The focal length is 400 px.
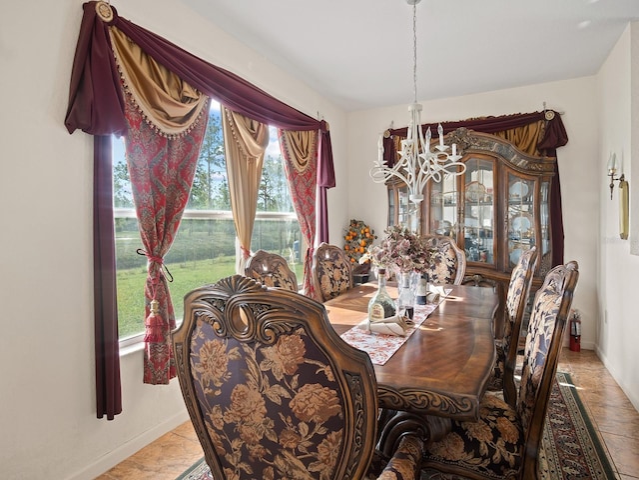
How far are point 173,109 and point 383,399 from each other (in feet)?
6.46

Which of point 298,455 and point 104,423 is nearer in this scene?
point 298,455

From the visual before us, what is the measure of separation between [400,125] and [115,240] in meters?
3.55

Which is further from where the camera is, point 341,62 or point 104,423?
point 341,62

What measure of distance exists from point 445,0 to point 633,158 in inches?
67.0

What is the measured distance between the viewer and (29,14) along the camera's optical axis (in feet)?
5.66

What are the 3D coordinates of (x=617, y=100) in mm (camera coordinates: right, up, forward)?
(2340, 1093, 3150)

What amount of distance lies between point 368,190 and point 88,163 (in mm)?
3444

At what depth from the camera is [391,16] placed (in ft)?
8.74

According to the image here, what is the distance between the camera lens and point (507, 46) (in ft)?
10.4

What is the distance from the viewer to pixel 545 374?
49.3 inches

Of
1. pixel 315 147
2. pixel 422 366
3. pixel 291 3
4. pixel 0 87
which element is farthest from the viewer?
pixel 315 147

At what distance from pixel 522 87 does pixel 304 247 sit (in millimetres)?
2790

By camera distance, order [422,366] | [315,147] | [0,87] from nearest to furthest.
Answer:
[422,366] → [0,87] → [315,147]

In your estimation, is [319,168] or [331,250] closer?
[331,250]

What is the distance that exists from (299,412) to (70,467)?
1671 millimetres

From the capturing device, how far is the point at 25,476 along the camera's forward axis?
172 centimetres

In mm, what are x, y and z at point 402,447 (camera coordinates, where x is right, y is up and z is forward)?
(251, -624, 1209)

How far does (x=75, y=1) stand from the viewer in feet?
6.24

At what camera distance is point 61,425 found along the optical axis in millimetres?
1858

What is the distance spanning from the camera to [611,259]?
3408 mm

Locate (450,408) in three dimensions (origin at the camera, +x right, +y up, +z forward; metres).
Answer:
(0.37, -0.48, 1.14)

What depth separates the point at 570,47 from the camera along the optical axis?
3.21 m
